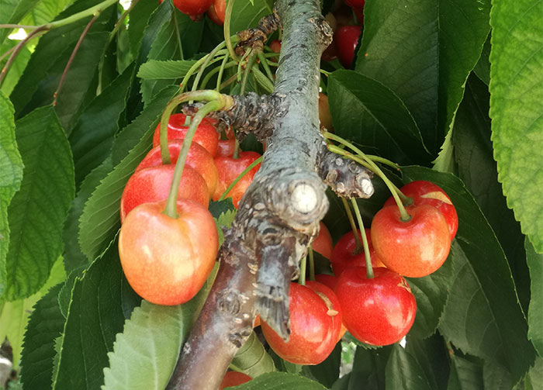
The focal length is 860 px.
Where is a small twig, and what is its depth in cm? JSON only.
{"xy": [74, 56], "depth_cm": 30.0}
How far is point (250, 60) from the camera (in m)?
0.227
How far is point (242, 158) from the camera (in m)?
0.216
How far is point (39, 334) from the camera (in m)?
0.254
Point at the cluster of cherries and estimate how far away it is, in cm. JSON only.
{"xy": [375, 289], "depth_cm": 20.5}
